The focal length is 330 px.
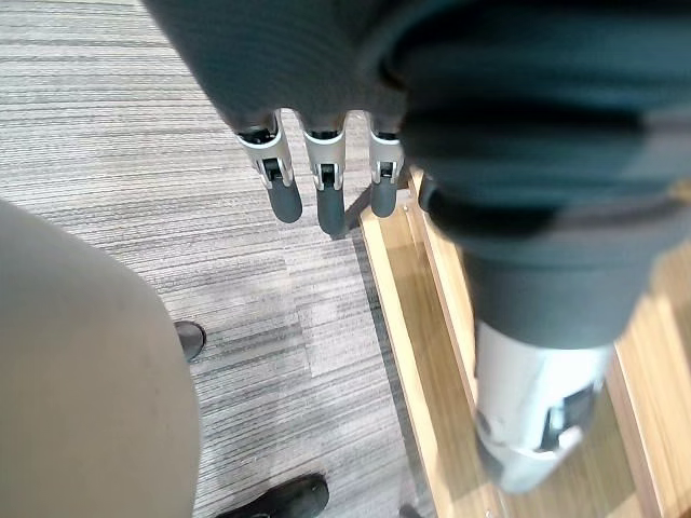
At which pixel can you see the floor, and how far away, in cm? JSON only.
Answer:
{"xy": [162, 128], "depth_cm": 51.2}

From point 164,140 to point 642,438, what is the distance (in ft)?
2.121

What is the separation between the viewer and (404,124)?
6.3cm

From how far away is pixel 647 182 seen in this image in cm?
4.8

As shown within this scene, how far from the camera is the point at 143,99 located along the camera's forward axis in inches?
20.04

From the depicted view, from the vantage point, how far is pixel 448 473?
18.74 inches

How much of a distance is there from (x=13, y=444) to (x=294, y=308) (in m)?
0.419

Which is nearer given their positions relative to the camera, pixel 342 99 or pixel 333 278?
pixel 342 99

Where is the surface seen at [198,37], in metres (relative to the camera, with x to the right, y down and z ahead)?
(-0.030, -0.044, 0.062)

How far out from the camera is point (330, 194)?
165 mm

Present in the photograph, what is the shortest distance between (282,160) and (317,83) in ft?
0.216

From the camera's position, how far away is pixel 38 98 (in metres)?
0.460

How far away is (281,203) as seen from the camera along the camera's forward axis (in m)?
0.164

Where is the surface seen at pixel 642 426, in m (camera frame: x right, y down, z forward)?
(0.184, 0.101, 0.208)

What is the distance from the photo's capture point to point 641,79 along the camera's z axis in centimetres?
4.1

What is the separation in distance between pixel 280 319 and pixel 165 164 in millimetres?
298

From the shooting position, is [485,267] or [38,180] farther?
[38,180]

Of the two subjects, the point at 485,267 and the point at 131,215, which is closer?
the point at 485,267
